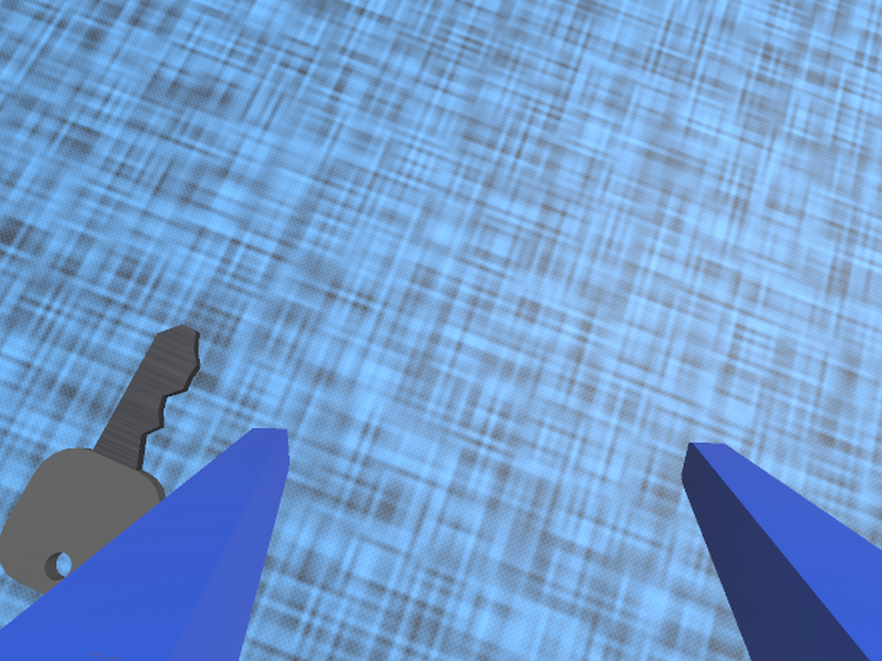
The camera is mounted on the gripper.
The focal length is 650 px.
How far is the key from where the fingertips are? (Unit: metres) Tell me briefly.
Straight-line range from the fingertips to the key: 0.063 m.

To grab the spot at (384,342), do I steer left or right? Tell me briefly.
Measured against the claw, the spot at (384,342) lies left.

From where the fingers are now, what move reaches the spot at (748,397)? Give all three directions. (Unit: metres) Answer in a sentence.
From the current fingertip position, the spot at (748,397) is reached by moving 0.048 m to the right, 0.003 m up and 0.013 m forward.

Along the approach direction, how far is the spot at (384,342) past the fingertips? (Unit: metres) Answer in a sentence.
For the fingertips to be even with the spot at (384,342), the arm must advance 0.015 m.

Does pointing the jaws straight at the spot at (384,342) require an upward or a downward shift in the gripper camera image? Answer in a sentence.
In the camera picture, the vertical way to aim at the spot at (384,342) is up.

